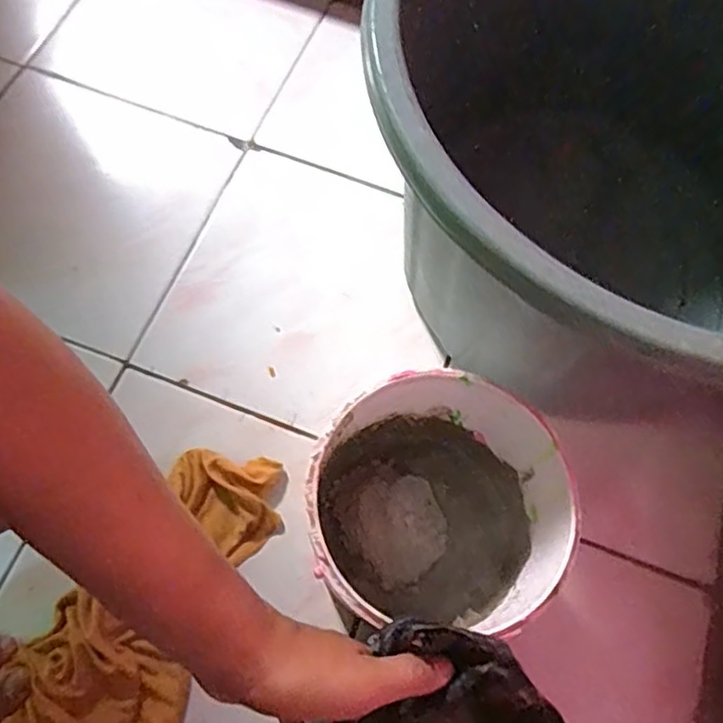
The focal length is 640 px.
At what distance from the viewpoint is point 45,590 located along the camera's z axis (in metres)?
0.56

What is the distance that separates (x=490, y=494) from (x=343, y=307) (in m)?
0.24

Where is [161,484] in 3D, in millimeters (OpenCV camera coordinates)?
(-94, 58, 299)

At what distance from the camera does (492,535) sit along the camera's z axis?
1.944 ft

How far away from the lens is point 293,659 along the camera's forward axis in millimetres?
317

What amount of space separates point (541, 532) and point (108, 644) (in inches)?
14.26

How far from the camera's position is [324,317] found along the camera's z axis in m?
0.66

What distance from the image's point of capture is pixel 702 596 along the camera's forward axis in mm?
595

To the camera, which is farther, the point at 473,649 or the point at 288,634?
the point at 473,649

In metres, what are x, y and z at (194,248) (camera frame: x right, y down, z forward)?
(-0.181, -0.123, 0.685)

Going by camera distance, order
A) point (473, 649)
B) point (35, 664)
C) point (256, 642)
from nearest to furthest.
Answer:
point (256, 642), point (473, 649), point (35, 664)

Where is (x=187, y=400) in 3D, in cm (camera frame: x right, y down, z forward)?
(-17.3, 3.8, 62.7)

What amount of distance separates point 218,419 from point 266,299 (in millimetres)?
135

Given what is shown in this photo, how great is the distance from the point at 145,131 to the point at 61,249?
19.6cm

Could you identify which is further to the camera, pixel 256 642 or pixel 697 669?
pixel 697 669

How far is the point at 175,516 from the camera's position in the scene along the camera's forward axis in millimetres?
303

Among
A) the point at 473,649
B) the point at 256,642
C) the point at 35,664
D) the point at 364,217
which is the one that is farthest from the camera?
the point at 364,217

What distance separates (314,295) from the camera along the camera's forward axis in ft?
2.18

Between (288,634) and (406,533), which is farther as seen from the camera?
(406,533)

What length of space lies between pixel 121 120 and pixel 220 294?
1.073 ft

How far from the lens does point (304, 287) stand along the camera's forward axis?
665mm

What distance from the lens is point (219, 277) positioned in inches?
26.53

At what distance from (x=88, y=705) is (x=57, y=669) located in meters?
0.04
